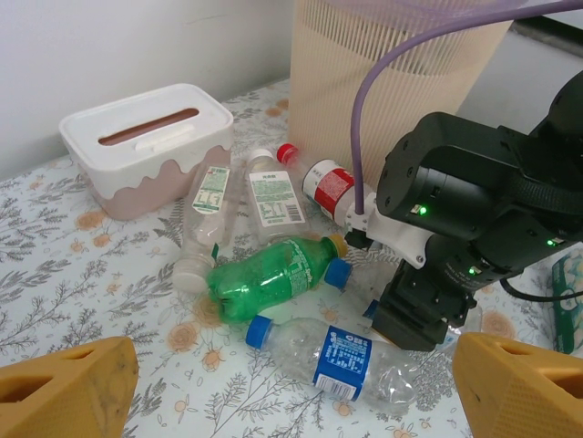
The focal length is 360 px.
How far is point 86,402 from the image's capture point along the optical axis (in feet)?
0.241

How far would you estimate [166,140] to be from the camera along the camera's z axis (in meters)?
0.425

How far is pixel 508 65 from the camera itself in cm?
73.4

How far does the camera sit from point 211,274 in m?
0.363

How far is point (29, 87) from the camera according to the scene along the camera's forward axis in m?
0.466

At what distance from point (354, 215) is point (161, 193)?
0.815 ft

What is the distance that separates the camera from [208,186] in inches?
16.66

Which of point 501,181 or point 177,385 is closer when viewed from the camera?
point 501,181

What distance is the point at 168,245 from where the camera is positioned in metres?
0.432

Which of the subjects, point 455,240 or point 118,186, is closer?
point 455,240

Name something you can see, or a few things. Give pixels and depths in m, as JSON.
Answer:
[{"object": "blue label", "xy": [346, 360], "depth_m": 0.309}]

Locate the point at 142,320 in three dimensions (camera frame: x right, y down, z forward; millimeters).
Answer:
(-149, 105, 368)

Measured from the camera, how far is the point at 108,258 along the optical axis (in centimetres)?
41.0

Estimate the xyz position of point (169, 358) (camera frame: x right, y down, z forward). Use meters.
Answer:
(-0.114, 0.135, 0.347)

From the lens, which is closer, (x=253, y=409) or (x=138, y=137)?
(x=253, y=409)

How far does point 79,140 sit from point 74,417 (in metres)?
0.415

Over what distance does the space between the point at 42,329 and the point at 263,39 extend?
61.8cm

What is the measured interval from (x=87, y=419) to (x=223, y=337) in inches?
12.00
